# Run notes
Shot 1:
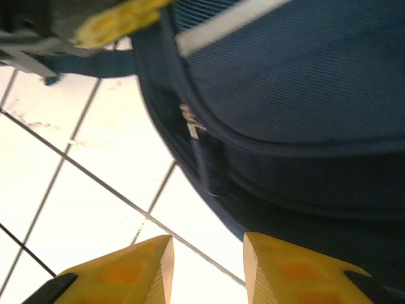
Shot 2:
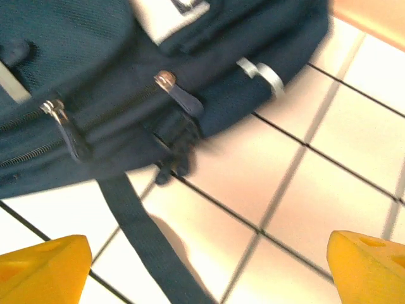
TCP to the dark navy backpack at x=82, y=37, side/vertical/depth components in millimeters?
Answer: 83 millimeters to the left / 68 millimeters up / 115 millimeters forward.
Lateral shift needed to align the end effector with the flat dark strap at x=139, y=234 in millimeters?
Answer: 53 millimeters to the left.
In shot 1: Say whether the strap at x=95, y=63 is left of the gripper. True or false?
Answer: True.
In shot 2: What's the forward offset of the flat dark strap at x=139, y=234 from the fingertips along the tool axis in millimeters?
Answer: 82 millimeters.
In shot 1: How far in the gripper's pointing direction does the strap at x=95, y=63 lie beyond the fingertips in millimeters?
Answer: 160 millimeters.
